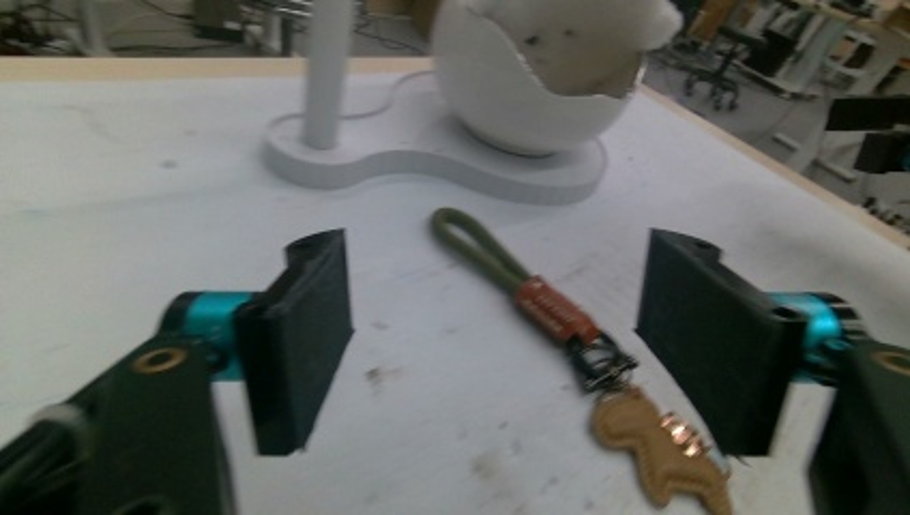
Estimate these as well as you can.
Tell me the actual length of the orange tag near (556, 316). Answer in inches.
1.6
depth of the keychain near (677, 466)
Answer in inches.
7.0
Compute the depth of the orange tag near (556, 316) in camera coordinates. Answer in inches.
8.3
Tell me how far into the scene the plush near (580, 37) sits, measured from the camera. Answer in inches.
10.9
